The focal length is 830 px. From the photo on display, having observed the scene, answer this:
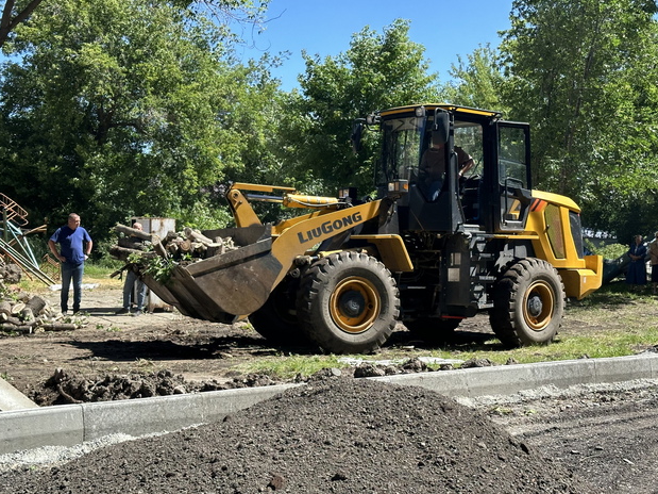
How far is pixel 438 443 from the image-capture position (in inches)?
195

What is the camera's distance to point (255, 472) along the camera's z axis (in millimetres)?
4499

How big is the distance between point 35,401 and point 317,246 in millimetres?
4284

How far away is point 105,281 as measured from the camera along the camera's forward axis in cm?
2318

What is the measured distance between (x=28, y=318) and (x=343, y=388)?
7915 mm

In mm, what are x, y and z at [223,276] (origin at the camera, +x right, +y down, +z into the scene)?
(-1205, 335, 9467)

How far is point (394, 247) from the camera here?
10.8 meters

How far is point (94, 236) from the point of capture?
30145 mm

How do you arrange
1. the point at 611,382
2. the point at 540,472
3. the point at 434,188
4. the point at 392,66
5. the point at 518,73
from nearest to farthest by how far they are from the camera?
1. the point at 540,472
2. the point at 611,382
3. the point at 434,188
4. the point at 518,73
5. the point at 392,66

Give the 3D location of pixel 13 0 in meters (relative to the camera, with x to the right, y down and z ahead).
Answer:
(-5.45, -4.25, 14.27)

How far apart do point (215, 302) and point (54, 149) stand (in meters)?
22.5

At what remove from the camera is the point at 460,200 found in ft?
35.9

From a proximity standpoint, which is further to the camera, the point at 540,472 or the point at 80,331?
the point at 80,331

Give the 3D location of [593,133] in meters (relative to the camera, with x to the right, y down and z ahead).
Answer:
(5.89, -2.52, 18.41)

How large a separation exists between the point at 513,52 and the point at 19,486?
16795mm

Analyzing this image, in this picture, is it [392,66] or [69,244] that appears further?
[392,66]

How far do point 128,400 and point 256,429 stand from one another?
1.45 m

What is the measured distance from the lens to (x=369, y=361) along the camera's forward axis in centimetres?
936

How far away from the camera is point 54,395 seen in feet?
23.6

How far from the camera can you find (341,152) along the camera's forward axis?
24735 millimetres

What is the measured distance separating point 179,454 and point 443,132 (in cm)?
691

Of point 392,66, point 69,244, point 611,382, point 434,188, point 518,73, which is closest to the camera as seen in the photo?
point 611,382

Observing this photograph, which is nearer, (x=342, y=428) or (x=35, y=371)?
(x=342, y=428)
